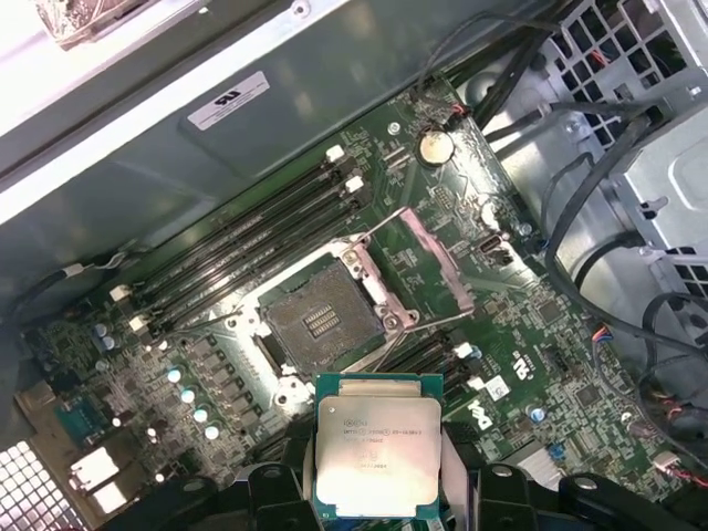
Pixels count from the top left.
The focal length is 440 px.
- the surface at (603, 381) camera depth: 26.6 cm
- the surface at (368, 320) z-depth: 26.8 cm
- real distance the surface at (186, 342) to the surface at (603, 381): 25.8 cm
